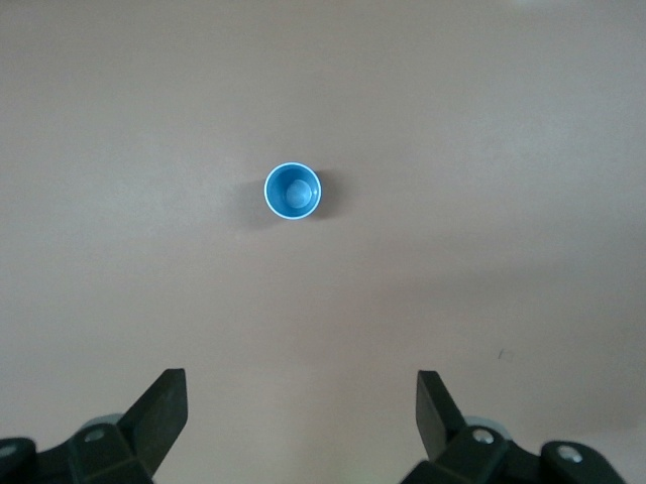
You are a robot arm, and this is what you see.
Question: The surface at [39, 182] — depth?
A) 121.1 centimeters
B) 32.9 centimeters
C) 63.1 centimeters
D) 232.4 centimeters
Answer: C) 63.1 centimeters

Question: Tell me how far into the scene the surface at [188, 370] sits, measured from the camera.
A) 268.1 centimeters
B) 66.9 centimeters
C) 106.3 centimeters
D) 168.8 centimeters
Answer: B) 66.9 centimeters

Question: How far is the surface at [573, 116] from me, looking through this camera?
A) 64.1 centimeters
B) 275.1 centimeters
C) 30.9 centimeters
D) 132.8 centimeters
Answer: A) 64.1 centimeters

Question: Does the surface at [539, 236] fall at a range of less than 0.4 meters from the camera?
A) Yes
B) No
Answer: B) No

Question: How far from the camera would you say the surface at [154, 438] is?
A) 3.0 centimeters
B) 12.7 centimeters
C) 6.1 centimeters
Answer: B) 12.7 centimeters

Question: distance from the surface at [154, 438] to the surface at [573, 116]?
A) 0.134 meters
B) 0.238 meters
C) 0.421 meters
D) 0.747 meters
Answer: D) 0.747 meters

